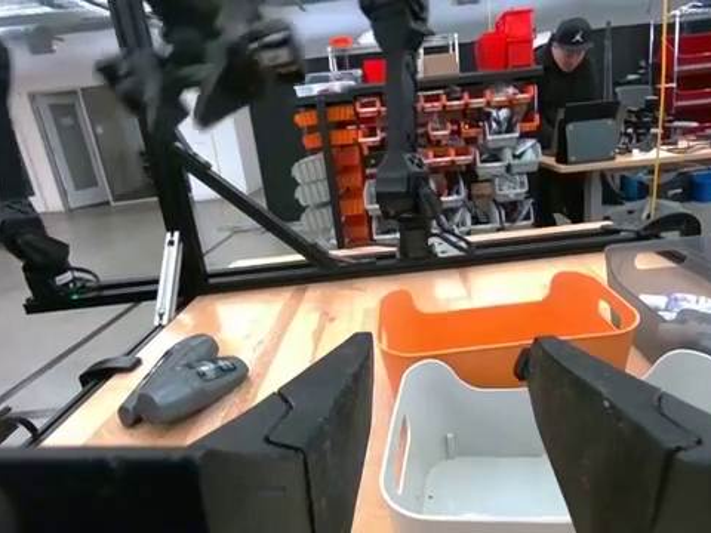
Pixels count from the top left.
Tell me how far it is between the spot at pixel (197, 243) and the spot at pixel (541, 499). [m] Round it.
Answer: Straight-line distance, the spot at pixel (197, 243) to the spot at pixel (541, 499): 0.74 m.
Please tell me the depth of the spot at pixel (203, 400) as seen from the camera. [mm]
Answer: Along the camera's viewing axis, the spot at pixel (203, 400) is 506 mm out.
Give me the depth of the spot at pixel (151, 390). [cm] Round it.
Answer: The distance between the lens and the spot at pixel (151, 390) is 48 cm.
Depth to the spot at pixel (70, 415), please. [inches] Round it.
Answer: The spot at pixel (70, 415) is at a depth of 22 in.
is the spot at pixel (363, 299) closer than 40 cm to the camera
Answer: no
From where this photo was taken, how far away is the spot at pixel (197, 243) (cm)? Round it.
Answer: The depth of the spot at pixel (197, 243) is 89 cm.
